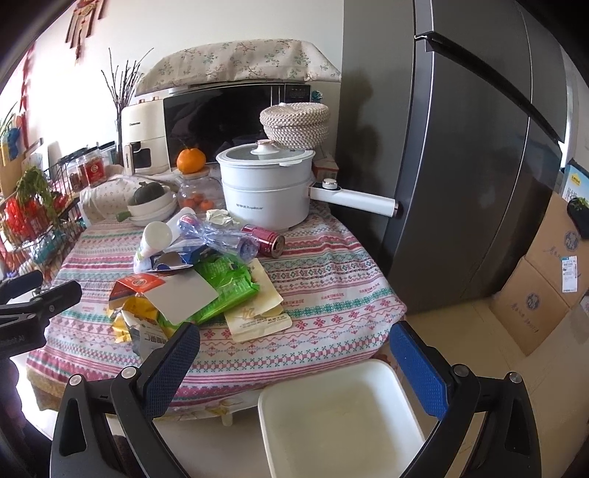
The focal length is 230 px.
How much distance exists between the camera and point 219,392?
0.840 ft

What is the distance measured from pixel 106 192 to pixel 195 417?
83.5 centimetres

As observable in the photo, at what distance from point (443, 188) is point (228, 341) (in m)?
0.52

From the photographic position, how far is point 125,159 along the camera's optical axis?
56.7 cm

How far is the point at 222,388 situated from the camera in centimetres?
25.4

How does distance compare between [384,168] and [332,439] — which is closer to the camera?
[332,439]

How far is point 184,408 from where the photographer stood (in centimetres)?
24.9

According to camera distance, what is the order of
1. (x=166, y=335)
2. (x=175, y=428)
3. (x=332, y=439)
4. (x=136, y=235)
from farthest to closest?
(x=136, y=235)
(x=175, y=428)
(x=332, y=439)
(x=166, y=335)

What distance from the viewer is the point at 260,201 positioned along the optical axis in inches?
18.47

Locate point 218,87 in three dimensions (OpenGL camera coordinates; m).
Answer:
(-0.221, 0.486, -0.479)

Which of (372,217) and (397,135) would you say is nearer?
(397,135)

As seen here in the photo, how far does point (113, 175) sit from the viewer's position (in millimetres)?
659

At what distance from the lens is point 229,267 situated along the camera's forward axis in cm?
38.6

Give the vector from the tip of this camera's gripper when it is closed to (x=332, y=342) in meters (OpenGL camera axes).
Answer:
(0.050, -0.083, -0.176)

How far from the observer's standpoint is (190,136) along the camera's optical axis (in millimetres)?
557

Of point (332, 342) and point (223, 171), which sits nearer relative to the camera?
point (332, 342)

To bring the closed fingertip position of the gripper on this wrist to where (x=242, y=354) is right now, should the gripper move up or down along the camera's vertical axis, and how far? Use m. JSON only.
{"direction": "down", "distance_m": 0.099}

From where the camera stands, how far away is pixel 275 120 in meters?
0.43

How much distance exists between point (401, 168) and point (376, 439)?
1.876ft

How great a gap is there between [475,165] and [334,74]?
42.2 cm

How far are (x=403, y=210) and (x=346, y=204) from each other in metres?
0.13

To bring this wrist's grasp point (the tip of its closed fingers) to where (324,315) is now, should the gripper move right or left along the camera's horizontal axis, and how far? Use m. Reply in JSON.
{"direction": "right", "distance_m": 0.044}

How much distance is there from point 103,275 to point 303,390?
50.3 cm

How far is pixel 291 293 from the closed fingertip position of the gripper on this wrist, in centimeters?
25.8

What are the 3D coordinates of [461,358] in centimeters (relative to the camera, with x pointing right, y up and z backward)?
(55.9, -34.0, -56.2)

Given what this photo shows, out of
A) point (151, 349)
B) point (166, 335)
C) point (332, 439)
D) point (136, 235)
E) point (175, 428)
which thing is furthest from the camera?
point (136, 235)

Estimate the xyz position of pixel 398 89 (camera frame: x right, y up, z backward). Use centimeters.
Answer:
(23.8, 39.2, -37.7)
